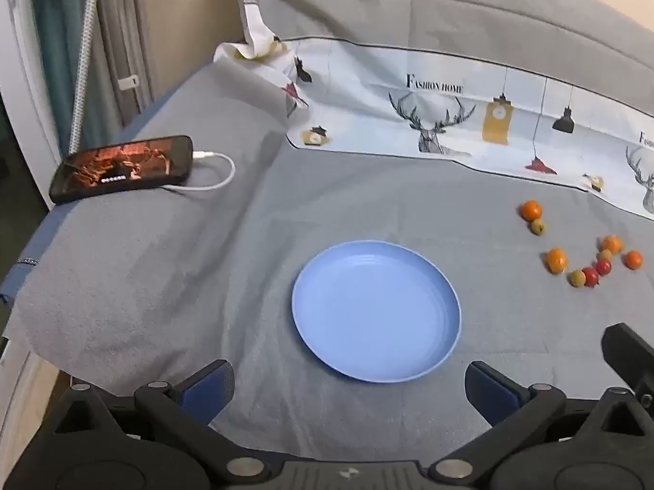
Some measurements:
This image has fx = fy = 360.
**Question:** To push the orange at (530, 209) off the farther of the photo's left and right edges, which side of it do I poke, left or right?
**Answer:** right

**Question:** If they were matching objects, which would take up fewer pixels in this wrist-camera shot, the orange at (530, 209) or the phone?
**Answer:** the orange

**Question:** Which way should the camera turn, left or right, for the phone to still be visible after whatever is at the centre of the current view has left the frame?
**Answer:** left

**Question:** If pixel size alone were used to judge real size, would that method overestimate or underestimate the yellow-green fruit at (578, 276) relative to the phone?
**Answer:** underestimate

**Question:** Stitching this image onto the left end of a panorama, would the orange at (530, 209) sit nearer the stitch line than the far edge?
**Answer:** yes

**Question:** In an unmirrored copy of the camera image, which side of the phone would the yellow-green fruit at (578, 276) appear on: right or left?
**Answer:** right

